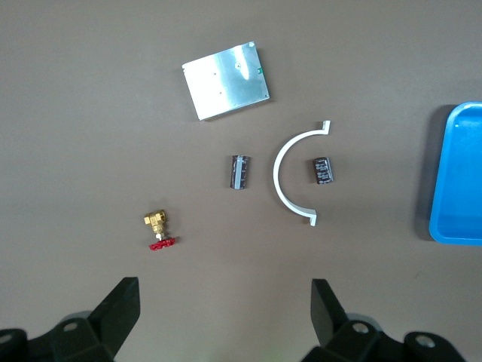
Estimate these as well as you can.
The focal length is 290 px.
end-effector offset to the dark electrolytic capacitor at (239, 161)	right by 0.003 m / up by 0.070 m / forward by 0.386 m
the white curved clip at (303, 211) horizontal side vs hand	right
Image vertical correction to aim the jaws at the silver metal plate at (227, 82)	up
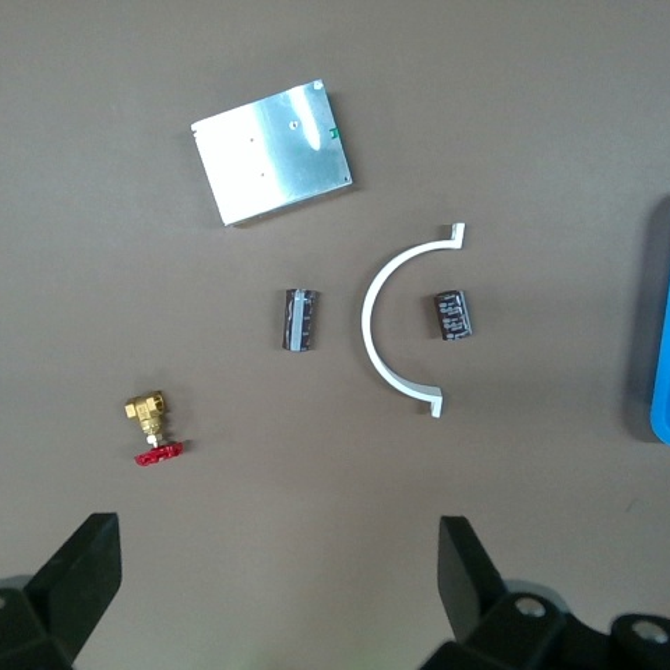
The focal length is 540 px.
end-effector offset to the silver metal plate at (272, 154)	left by 0.028 m / up by 0.207 m / forward by 0.365 m
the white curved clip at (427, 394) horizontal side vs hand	right
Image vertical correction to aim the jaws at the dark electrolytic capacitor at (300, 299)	up
